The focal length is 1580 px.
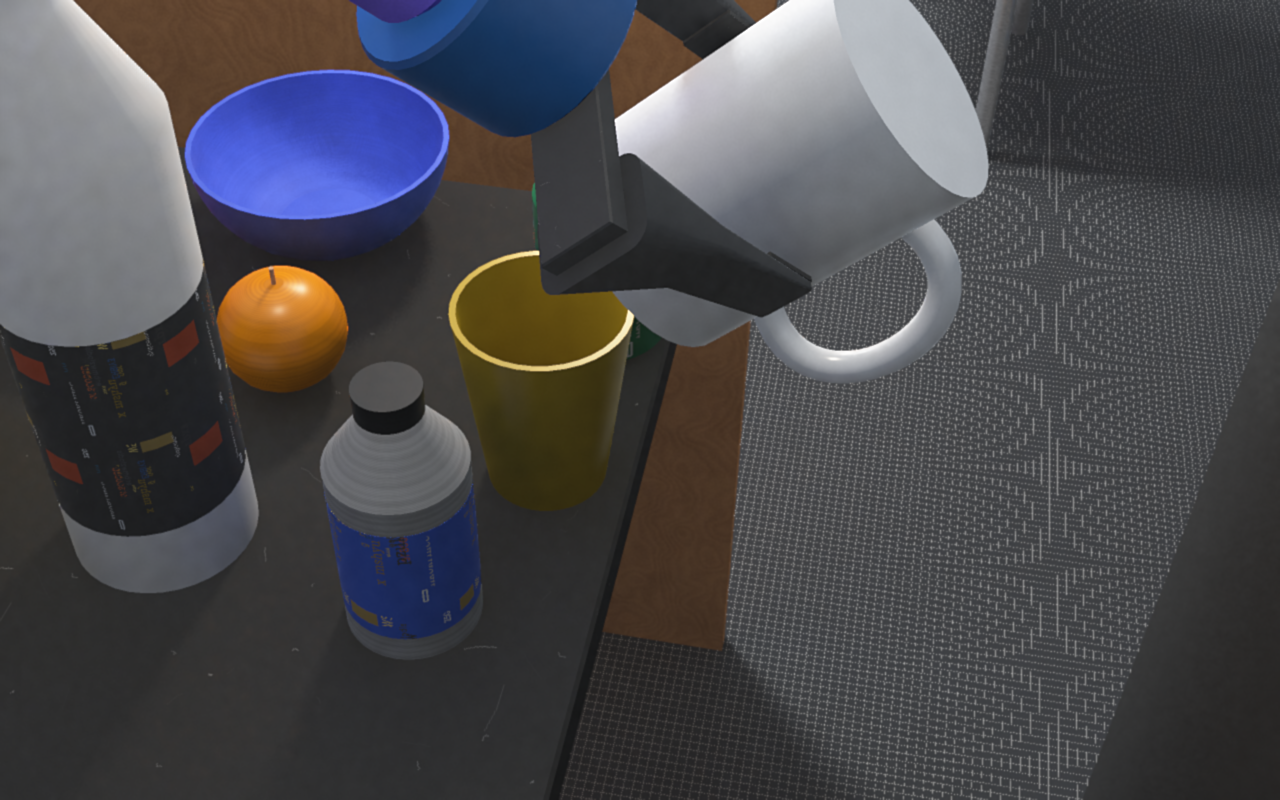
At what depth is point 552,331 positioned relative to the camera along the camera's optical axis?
78.5 cm

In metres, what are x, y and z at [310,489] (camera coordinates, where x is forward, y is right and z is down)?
(0.790, -0.165, 0.045)

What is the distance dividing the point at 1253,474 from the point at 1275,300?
4.09 inches

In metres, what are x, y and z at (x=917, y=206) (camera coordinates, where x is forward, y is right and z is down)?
(0.419, 0.074, -0.051)

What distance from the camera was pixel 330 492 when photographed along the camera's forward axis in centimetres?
65.6

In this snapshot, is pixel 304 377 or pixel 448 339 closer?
pixel 304 377

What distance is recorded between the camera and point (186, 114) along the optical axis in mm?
1328

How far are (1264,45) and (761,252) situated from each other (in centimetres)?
247.7

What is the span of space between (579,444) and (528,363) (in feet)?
0.222

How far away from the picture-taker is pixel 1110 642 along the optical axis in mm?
1704

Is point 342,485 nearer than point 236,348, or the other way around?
point 342,485

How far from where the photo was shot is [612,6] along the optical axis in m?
0.365

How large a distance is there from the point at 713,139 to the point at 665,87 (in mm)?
36

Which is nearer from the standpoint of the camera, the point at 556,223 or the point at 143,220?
the point at 556,223

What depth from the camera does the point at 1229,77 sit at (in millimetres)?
2531

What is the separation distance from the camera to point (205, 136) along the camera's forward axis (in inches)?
36.30

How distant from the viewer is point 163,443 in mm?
682
